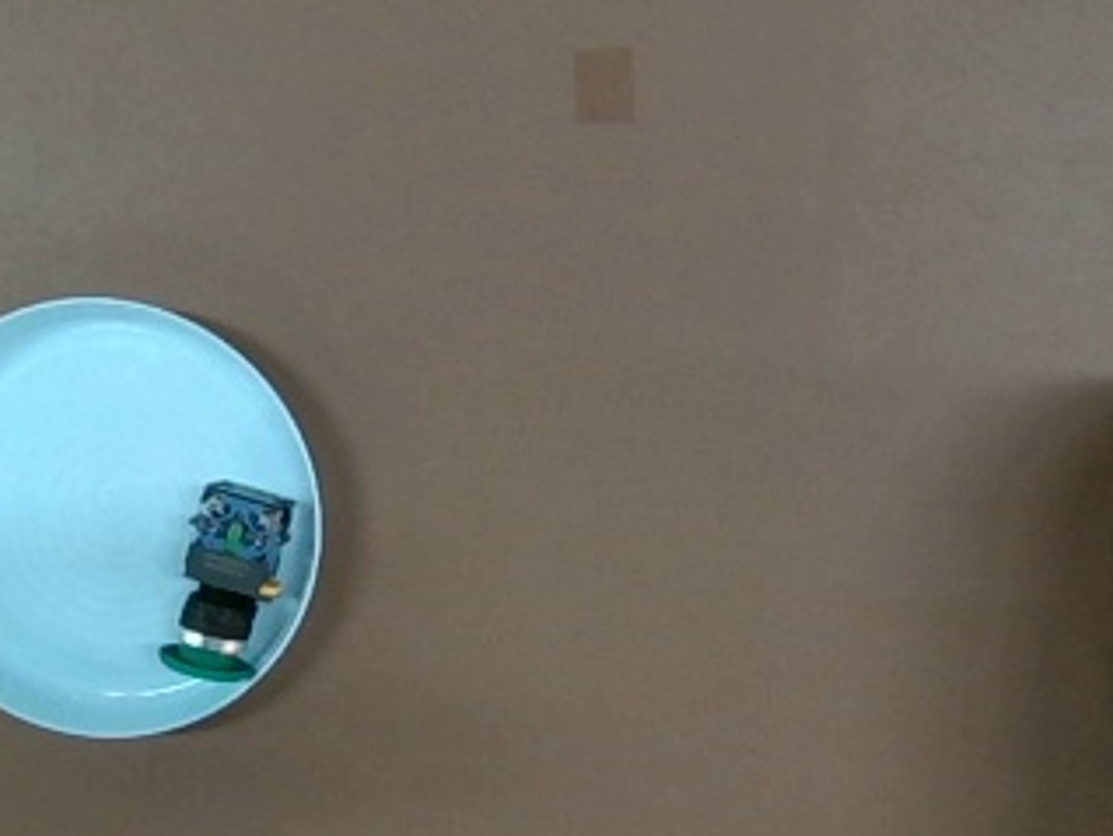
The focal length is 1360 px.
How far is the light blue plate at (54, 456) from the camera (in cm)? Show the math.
True size ≈ 18.4 cm
Opposite edges: (101, 299), (101, 736)
Size in the image = 736 − 299 = 437 px
Depth = focal length × true size / size in the image = 1360 × 18.4 / 437 = 57.3 cm
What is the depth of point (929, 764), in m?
0.582
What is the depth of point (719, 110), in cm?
55.2
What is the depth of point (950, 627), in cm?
57.5
